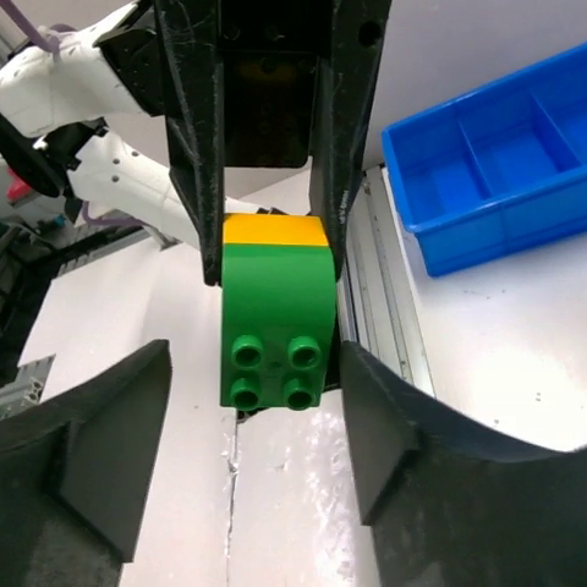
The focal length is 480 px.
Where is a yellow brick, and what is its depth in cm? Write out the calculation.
Position in the image: (243, 229)
Edges: (224, 228), (323, 231)
Size in pixels = √((323 - 224)² + (231 - 228)²) = 99 px
Physical size ≈ 3.1 cm
Depth = focal length · physical size / size in pixels = 480 · 3.1 / 99 = 15.0 cm
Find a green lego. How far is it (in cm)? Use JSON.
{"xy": [279, 286], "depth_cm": 13.3}
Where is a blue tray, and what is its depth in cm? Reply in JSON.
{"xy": [537, 158], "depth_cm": 55.6}
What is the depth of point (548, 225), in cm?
46.9
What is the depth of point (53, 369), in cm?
76.4
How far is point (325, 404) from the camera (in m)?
0.494
